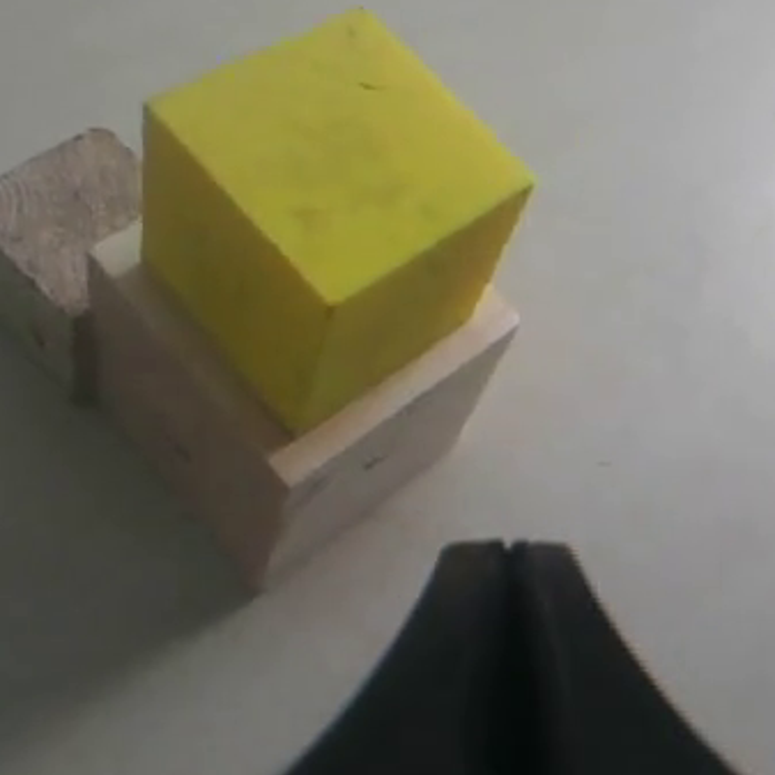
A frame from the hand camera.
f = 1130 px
Measured from the camera, the closer of the bright yellow cube seen at [334, 205] and the brownish grained cube seen at [33, 226] is the bright yellow cube.
From the lens, the large pale wood cube seen at [272, 490] is about 11 in away.
The bright yellow cube seen at [334, 205] has a width of 3 in.
